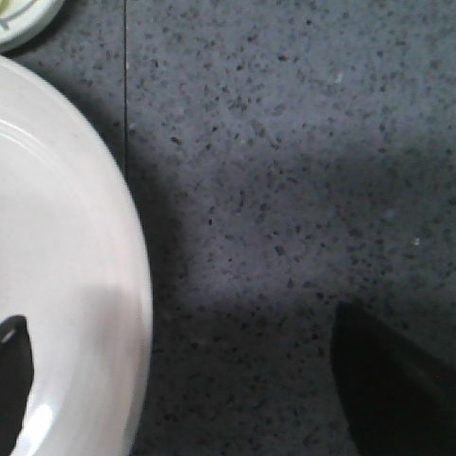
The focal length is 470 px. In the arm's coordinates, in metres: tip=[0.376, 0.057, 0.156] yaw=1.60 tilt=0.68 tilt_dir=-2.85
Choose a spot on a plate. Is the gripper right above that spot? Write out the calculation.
Plate: pixel (3, 192)
Spot straight below the gripper: (213, 348)
Error right in the picture ~ -0.074 m
Error up in the picture ~ 0.056 m
Picture right, in the arm's axes = (cos(yaw), sin(yaw)) = (cos(1.60), sin(1.60)) = (-0.029, 1.000)
Picture up, in the arm's axes = (-sin(yaw), cos(yaw)) = (-1.000, -0.029)
Move = error right * picture right + error up * picture up = -0.074 * (-0.029, 1.000) + 0.056 * (-1.000, -0.029) = (-0.054, -0.076) m
New position = tip + move = (0.376, 0.057) + (-0.054, -0.076) = (0.322, -0.019) m
Length of the move = sqrt((-0.054)**2 + (-0.076)**2) = 0.093 m
Lined up (within 0.02 m)? 0.093 >= 0.02, so no
